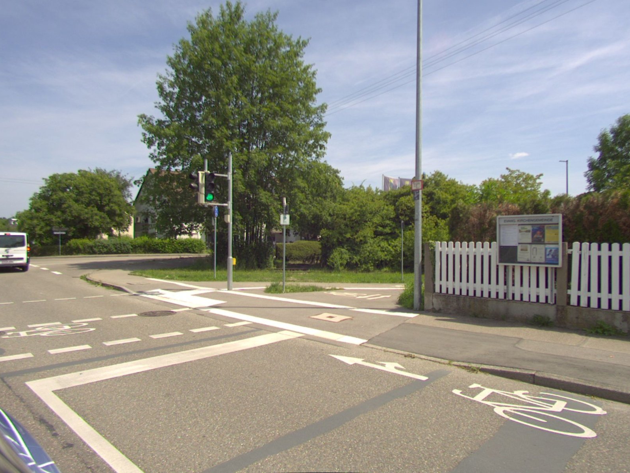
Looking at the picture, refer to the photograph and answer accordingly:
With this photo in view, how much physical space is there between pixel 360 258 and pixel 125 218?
3439cm

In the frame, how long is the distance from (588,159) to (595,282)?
24.1 meters

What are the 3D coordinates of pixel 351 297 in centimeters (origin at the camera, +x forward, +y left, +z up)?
(1095, -102, -165)

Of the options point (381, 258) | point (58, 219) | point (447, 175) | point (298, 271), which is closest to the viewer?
point (381, 258)

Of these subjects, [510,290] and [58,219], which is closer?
[510,290]

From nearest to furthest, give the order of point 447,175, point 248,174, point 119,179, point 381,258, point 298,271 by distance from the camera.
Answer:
point 248,174 → point 381,258 → point 298,271 → point 447,175 → point 119,179

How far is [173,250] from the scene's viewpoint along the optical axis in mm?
44391

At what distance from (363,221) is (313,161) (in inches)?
238

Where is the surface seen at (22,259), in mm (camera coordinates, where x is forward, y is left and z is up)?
(19244, 14022, -1067)

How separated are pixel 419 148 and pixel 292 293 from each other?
18.3 feet

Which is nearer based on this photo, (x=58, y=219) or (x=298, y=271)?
(x=298, y=271)

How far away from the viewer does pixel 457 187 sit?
2347 cm

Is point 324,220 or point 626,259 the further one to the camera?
point 324,220

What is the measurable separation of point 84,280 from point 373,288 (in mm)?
12104

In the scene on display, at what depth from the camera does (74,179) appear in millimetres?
45635

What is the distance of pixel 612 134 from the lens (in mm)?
24294

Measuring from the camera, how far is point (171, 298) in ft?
35.9

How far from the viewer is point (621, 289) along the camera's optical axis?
19.2 feet

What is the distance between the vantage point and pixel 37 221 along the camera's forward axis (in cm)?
4241

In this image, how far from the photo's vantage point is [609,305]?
19.4ft

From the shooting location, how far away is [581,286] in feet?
20.5

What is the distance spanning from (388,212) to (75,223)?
117 ft

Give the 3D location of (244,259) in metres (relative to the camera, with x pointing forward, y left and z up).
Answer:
(23.08, 4.10, -1.33)
